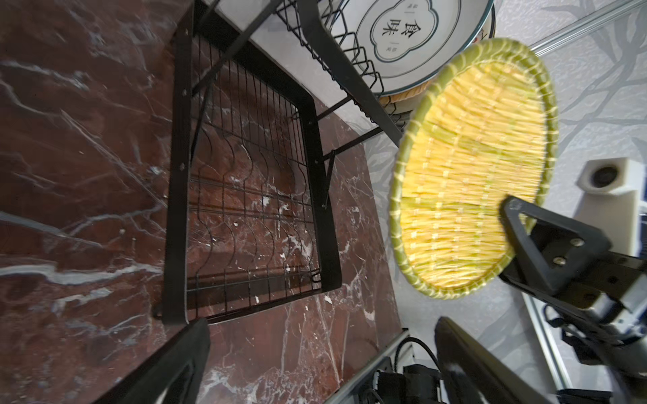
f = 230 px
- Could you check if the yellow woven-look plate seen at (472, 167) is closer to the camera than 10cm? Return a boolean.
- false
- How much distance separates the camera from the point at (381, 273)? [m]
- 0.756m
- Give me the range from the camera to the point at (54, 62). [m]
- 0.234m
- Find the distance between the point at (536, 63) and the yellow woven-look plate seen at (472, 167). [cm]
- 7.6cm
